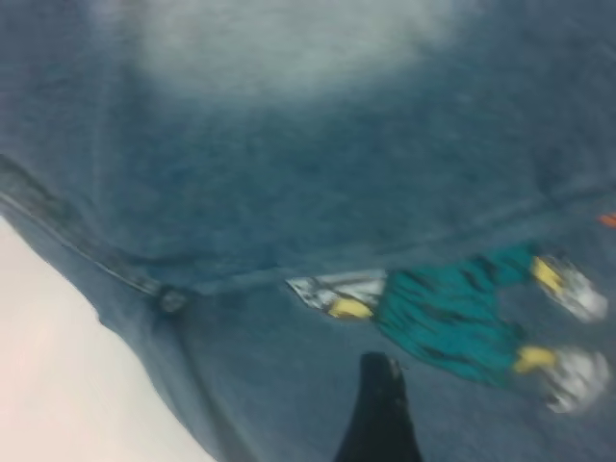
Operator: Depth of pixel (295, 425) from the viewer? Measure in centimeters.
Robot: 21.8 cm
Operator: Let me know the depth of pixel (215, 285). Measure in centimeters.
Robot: 23.5 cm
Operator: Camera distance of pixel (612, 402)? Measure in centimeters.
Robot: 20.9 cm
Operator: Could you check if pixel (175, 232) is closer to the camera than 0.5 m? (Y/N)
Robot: Y
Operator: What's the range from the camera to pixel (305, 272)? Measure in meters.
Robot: 0.230 m
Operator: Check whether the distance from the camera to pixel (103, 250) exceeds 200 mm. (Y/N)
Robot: Y
